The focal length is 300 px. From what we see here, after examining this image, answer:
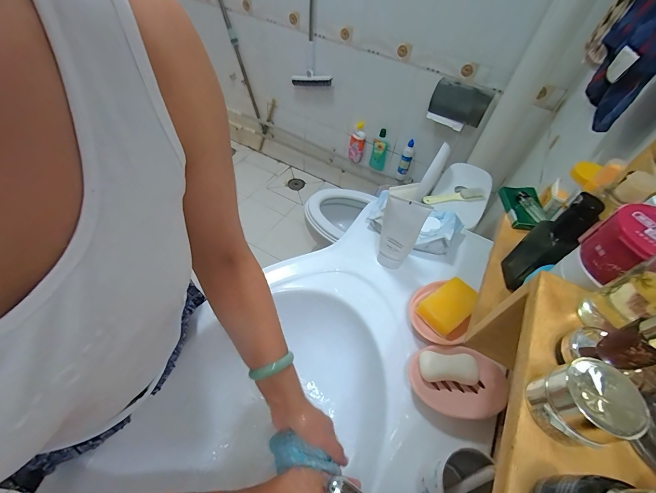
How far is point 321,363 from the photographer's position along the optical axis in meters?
0.578

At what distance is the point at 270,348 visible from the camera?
414 mm

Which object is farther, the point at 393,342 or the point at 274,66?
the point at 274,66

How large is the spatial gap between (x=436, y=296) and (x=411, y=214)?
0.518ft

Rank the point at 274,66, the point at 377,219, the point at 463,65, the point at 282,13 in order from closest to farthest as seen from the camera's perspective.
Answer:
the point at 377,219 → the point at 463,65 → the point at 282,13 → the point at 274,66

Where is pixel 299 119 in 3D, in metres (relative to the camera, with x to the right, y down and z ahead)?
(-0.171, -0.769, 1.807)

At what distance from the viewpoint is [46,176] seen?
0.158 meters

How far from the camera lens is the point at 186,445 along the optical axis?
1.489 feet

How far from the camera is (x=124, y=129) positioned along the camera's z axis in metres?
0.184

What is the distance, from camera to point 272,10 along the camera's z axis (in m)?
1.488

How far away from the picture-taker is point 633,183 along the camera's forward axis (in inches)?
12.71

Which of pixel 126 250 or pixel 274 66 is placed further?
pixel 274 66

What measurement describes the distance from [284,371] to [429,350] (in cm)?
24.1

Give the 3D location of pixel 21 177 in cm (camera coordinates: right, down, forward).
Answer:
(-15.5, -3.5, 15.1)

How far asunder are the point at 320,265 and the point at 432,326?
25.4 centimetres

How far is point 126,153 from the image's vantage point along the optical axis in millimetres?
188

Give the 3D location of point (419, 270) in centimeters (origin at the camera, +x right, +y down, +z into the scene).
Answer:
(19.7, 5.1, 63.9)

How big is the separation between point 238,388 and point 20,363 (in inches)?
15.27

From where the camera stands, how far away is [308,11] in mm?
1397

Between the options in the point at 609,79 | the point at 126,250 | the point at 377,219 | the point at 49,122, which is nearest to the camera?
the point at 49,122

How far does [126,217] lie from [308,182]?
1883mm

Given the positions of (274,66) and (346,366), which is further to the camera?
(274,66)

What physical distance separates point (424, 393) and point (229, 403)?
321mm
